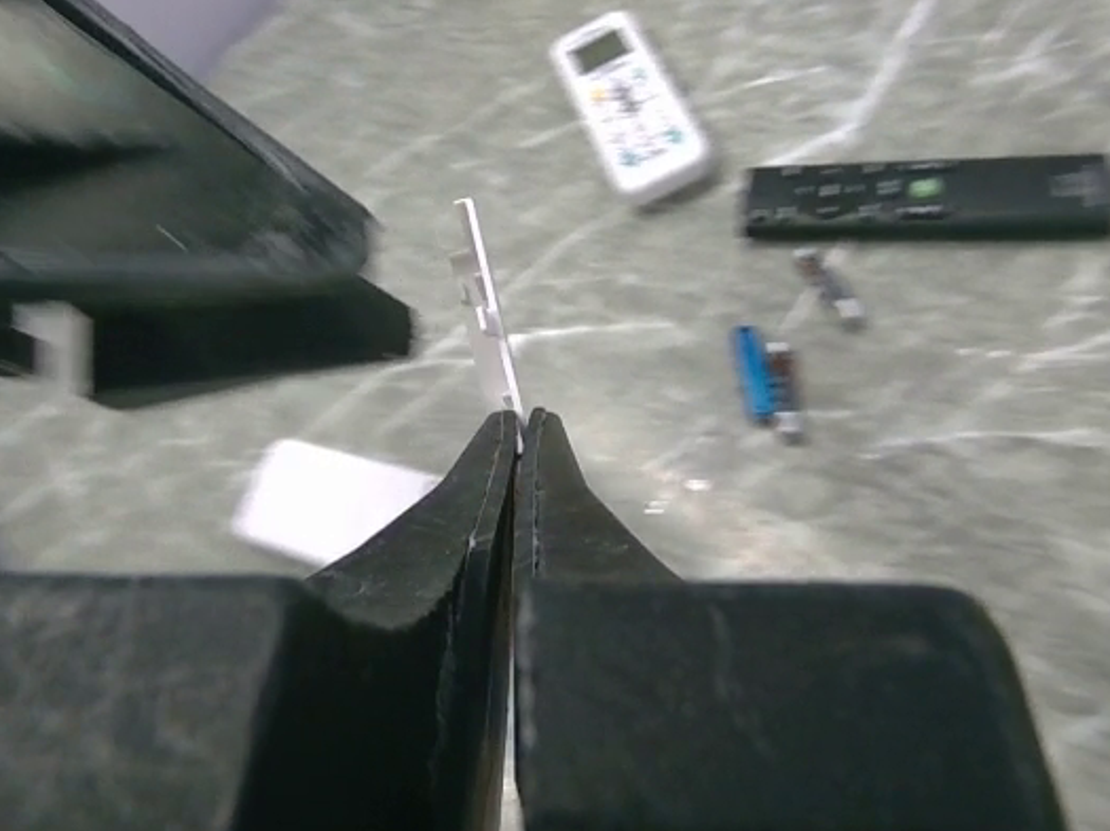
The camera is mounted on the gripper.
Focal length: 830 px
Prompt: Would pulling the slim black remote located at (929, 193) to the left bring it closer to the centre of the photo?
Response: Yes

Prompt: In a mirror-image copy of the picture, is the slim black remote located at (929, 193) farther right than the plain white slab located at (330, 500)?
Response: No

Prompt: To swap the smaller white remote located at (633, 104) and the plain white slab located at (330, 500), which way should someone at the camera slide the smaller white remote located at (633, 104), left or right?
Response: Left

